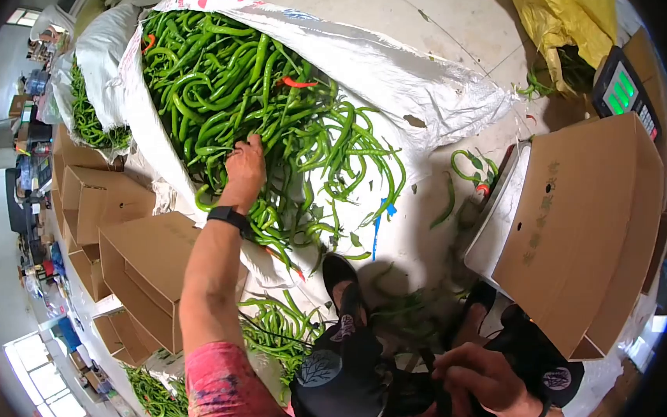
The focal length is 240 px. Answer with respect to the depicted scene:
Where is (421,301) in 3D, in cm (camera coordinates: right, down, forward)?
(24.2, 25.5, 59.0)

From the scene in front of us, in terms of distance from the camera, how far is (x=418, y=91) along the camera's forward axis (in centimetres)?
31.8

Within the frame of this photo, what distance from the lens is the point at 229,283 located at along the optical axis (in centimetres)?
28.7

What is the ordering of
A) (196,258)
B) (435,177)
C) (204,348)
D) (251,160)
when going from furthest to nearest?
(435,177) > (251,160) > (196,258) > (204,348)

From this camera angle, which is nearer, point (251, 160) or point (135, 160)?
point (251, 160)

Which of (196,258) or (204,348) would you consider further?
(196,258)

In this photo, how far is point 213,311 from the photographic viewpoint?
24.5 cm

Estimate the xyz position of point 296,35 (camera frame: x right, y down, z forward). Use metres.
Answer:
(-0.056, -0.274, 0.305)

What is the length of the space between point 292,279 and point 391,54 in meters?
0.586

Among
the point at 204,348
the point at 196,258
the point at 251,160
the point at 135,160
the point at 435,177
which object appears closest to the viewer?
the point at 204,348

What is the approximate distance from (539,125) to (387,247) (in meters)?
0.579

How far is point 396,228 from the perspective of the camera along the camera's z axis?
0.593m

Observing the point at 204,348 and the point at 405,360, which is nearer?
the point at 204,348

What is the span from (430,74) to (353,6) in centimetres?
49.6

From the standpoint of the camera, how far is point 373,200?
584 millimetres

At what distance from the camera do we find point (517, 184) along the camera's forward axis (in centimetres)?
43.2

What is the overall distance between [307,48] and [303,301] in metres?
0.631

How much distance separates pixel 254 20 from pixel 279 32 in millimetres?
50

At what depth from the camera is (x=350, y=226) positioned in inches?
23.66

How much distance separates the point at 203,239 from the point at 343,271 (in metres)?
0.401

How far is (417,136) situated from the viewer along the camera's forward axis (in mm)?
425

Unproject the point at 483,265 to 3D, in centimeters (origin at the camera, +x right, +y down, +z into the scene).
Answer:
(34.5, 13.4, 46.3)

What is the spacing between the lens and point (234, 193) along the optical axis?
35.9 centimetres
